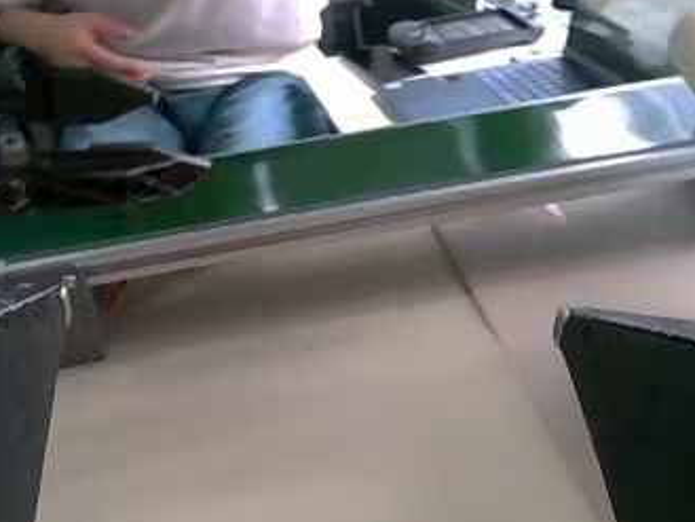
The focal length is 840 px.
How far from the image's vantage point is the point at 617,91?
53.5 centimetres

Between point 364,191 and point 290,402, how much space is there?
12.1cm

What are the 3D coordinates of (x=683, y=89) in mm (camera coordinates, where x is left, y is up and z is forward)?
(-201, 103, 531)

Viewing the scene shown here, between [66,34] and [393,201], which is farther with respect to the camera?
[66,34]

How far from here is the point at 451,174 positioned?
463 millimetres

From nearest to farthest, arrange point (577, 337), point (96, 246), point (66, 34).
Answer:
point (577, 337) < point (96, 246) < point (66, 34)

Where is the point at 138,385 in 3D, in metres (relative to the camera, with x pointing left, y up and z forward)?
(0.110, -0.066, 0.430)

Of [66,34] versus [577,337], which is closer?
[577,337]

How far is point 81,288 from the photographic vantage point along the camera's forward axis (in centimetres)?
40.4

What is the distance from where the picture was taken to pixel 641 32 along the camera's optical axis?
866mm

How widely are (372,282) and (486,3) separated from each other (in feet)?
2.80

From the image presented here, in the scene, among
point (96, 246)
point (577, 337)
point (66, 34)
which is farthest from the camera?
point (66, 34)

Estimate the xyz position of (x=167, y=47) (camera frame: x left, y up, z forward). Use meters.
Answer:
(0.200, 0.236, 0.921)

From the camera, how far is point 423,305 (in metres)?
0.47

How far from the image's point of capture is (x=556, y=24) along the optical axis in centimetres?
104.3

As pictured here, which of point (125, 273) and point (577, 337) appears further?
point (125, 273)

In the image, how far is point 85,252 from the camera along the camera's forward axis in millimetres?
393

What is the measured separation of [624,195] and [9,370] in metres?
0.52

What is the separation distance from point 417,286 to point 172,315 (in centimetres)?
14.1

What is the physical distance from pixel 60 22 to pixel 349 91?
328 mm

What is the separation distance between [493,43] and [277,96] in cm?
25.9

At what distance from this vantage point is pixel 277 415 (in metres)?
0.41

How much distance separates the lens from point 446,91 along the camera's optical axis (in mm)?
924
